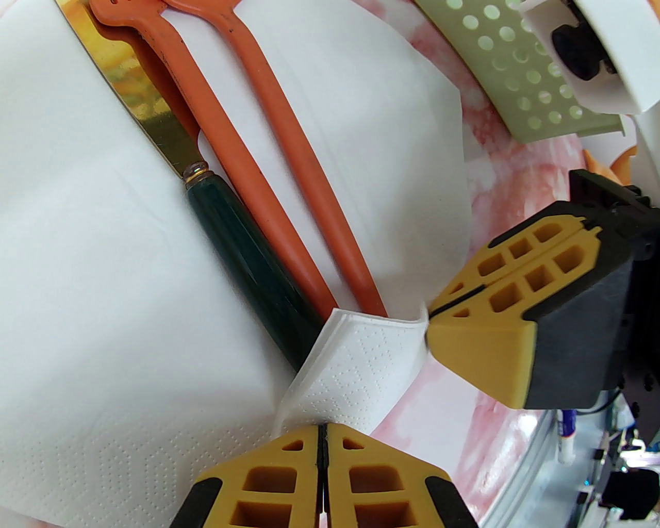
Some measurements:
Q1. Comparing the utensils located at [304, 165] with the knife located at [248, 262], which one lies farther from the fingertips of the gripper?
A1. utensils

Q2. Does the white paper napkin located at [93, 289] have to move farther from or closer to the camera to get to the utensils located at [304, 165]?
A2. farther

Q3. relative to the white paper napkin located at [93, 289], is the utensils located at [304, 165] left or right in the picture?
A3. right

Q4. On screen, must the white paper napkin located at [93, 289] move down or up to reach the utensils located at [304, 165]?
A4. up

